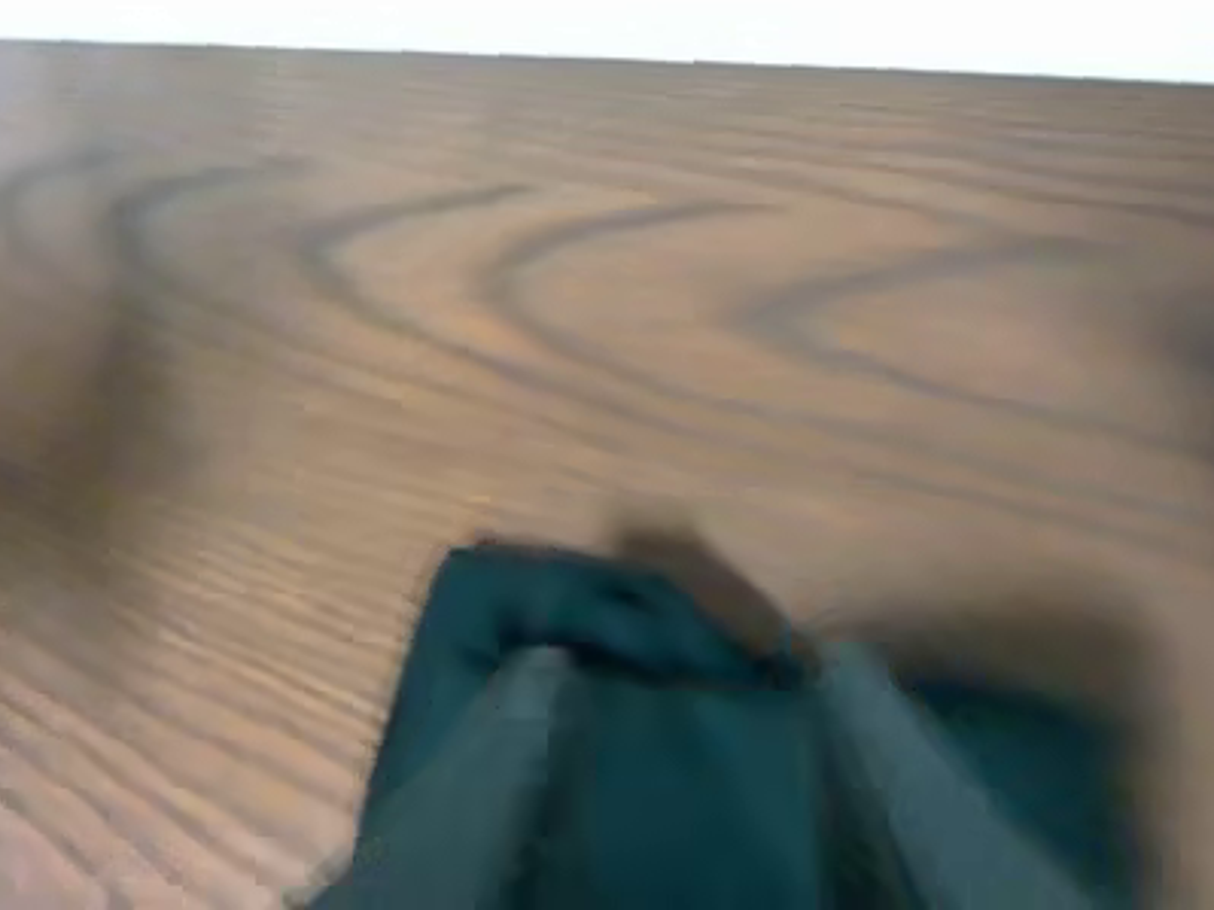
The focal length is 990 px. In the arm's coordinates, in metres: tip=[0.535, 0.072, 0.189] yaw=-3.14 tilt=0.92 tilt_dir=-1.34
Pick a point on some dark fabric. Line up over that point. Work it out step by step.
Dark fabric: at (698, 817)
Going straight down, the gripper lands at: (899, 803)
Error right in the picture ≈ -0.052 m
Error up in the picture ≈ -0.004 m
Picture right, in the arm's axes = (cos(yaw), sin(yaw)) = (cos(-3.14), sin(-3.14)) = (-1.000, -0.002)
Picture up, in the arm's axes = (-sin(yaw), cos(yaw)) = (0.002, -1.000)
Move = error right · picture right + error up · picture up = -0.052 · (-1.000, -0.002) + (-0.004) · (0.002, -1.000) = (0.052, 0.004) m
Target = tip + move = (0.535, 0.072) + (0.052, 0.004) = (0.587, 0.076) m
Distance to move = √(0.052² + 0.004²) = 0.052 m
Lined up already (within 0.02 m)? 0.052 ≥ 0.02, so no
